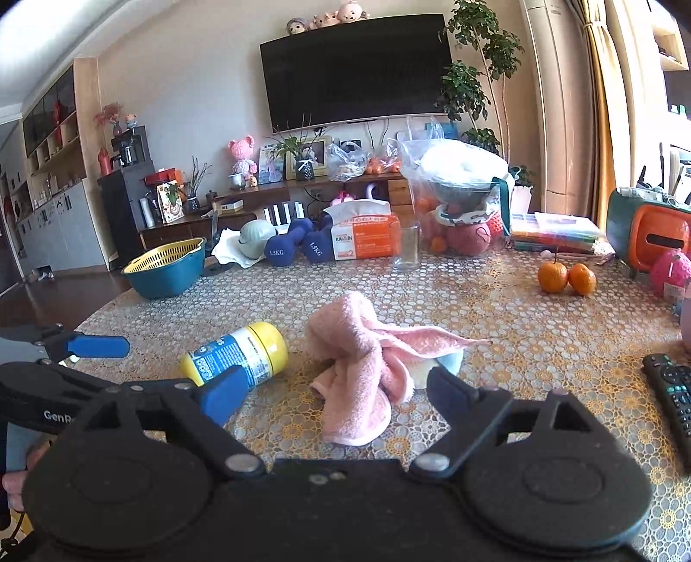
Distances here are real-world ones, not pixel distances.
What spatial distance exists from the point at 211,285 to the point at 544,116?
5.822 ft

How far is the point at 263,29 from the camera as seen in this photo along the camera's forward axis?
5.330 ft

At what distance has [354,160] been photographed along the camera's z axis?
1.689m

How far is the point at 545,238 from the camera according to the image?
0.542 m

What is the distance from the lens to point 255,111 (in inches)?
76.87

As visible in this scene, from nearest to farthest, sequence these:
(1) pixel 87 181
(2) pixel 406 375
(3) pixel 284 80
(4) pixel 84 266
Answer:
(2) pixel 406 375 < (3) pixel 284 80 < (1) pixel 87 181 < (4) pixel 84 266

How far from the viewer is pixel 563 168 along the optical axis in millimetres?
1317

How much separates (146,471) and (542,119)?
195.5 centimetres

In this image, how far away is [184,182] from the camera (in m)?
2.341

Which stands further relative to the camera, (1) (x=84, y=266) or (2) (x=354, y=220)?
(1) (x=84, y=266)

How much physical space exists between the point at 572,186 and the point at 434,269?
4.746 ft

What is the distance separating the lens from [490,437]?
6.4 cm

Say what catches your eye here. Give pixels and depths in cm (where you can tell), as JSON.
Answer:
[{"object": "empty glass", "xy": [406, 248]}, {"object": "bottle", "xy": [238, 359]}, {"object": "towel", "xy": [366, 359], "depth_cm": 26.9}, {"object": "black remote", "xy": [674, 390]}]

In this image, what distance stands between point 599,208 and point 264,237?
151.6 cm

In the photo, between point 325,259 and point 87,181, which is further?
point 87,181

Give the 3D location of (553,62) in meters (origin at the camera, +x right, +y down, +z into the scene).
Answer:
(1.086, -1.188, 1.029)

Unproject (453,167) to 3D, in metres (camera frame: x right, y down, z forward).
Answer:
(0.199, -0.226, 0.510)

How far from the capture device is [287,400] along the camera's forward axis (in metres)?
0.316
